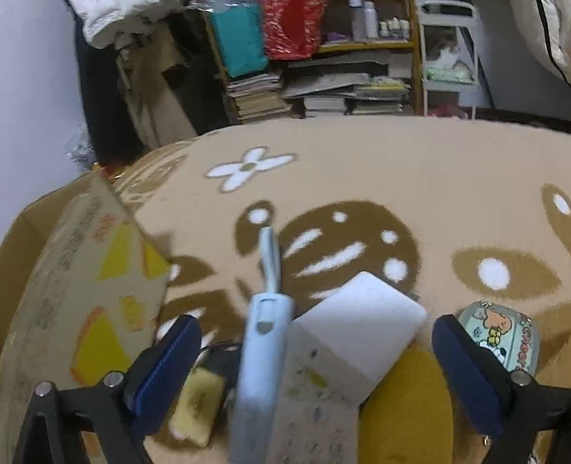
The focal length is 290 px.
- Compute the depth of the rug seen at (x=459, y=178) in camera coordinates. Use cm. Leave out the unit.
= 23.8
- Which sits in front relative to the camera, the cartoon tin seen at (x=503, y=337) or the spot at (x=556, y=173)?
= cartoon tin seen at (x=503, y=337)
- which one closer to camera, the white block seen at (x=365, y=323) or the remote seen at (x=313, y=431)?
= remote
- how far away is the spot at (x=492, y=238) from the camera in this shot
Use cm. Leave out the unit.
= 18.4
- Please report the distance between the lens and the spot at (x=526, y=301). Use cm. Leave out the unit.
= 14.1
- Looking at this photo, what's the depth of the spot at (x=519, y=353), in cm? Leave out the unit.
= 10.5
- Along the viewing direction, how far away is the spot at (x=410, y=375), in cm? Leave out the unit.
= 13.1
- How much farther into the scene does the spot at (x=526, y=115) lie than the spot at (x=366, y=239), in cm? Leave out the unit.
= 69.1
